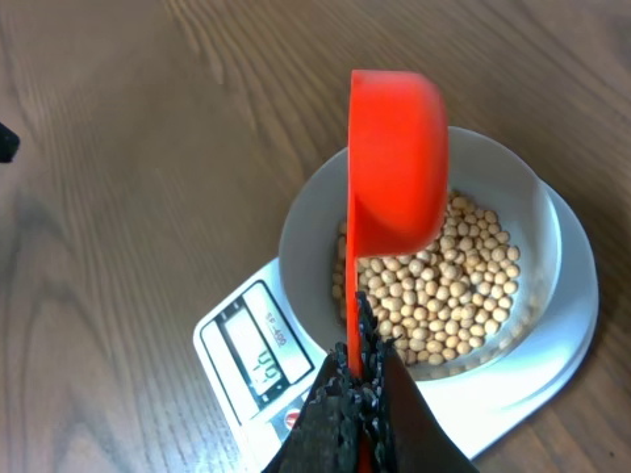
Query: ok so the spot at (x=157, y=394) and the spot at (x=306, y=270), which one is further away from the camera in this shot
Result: The spot at (x=157, y=394)
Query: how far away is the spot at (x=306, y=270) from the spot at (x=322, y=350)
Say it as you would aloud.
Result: Five centimetres
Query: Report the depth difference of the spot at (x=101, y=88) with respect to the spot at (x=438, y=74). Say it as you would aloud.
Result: Fourteen centimetres
